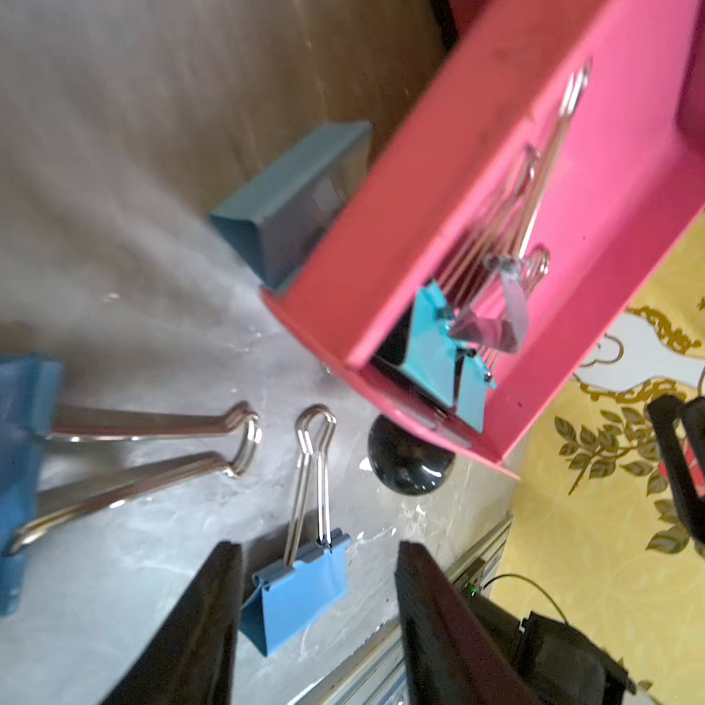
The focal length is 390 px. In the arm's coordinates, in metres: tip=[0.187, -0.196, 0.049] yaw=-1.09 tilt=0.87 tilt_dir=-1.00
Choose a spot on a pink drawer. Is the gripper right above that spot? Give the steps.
Pink drawer: pixel (689, 74)
Going straight down, the gripper lands at: (205, 480)
Offset right in the image ≈ 0.202 m
Offset up in the image ≈ 0.116 m
Image right, in the arm's axes = (cos(yaw), sin(yaw)) = (cos(-1.09), sin(-1.09)) = (0.462, -0.887)
Image up, in the arm's axes = (-sin(yaw), cos(yaw)) = (0.887, 0.462)
Move = offset right × image right + offset up × image up = 0.202 × (0.462, -0.887) + 0.116 × (0.887, 0.462) = (0.196, -0.126) m
Target = tip + move = (0.187, -0.196) + (0.196, -0.126) = (0.383, -0.322) m
Length of the move = √(0.196² + (-0.126)²) = 0.233 m
Lined up (within 0.02 m)? 0.233 ≥ 0.02, so no
